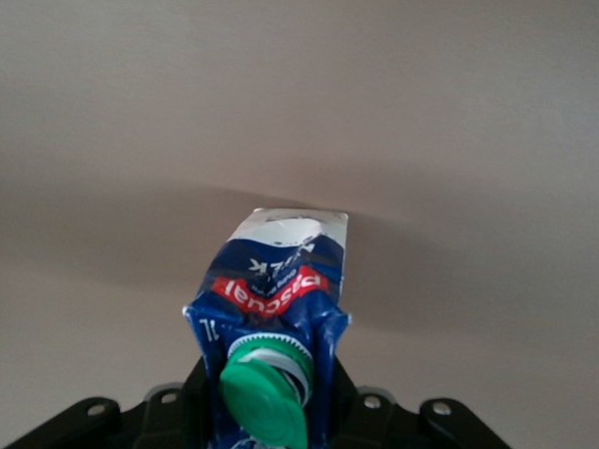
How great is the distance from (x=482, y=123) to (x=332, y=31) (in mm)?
134

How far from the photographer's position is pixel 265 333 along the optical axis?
0.406 ft

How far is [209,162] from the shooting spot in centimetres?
31.6

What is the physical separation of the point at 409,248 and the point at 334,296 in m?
0.21

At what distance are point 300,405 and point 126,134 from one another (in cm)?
27.4

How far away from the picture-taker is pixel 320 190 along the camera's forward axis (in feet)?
1.04

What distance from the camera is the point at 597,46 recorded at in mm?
278

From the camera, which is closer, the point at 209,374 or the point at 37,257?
the point at 209,374

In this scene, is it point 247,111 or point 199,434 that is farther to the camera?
point 247,111

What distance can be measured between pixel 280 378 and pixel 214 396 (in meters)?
0.03

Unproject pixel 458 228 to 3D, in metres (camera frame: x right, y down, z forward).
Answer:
(0.131, 0.004, 0.316)

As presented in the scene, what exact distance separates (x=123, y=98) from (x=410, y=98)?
8.87 inches

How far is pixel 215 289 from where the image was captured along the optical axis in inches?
5.38

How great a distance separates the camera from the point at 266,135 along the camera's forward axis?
1.011ft

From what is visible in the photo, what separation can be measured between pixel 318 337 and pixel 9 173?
1.091 ft

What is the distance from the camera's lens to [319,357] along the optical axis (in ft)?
0.41

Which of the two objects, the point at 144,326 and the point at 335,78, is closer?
the point at 335,78

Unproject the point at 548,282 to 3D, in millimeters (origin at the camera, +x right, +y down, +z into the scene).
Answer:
(210, 49, 323)

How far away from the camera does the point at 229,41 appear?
29.1 centimetres

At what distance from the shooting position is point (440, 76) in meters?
0.29

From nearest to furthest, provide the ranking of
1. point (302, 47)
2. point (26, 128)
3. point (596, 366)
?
point (302, 47)
point (26, 128)
point (596, 366)

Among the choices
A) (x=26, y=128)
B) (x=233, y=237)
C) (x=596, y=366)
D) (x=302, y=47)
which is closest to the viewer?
(x=233, y=237)

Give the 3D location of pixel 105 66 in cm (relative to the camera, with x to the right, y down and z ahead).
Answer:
(-15.1, -12.3, 30.0)
